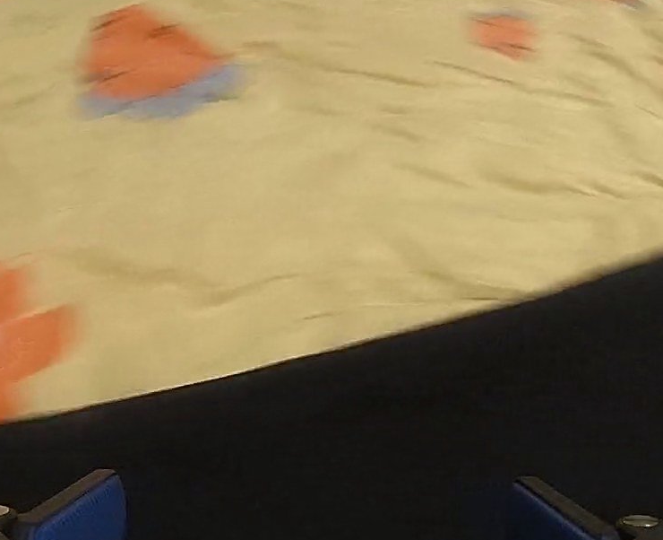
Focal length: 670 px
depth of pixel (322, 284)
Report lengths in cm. About 26.3cm
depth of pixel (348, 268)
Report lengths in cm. About 27.1cm
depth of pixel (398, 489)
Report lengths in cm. About 18.3cm
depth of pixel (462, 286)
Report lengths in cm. About 26.6cm
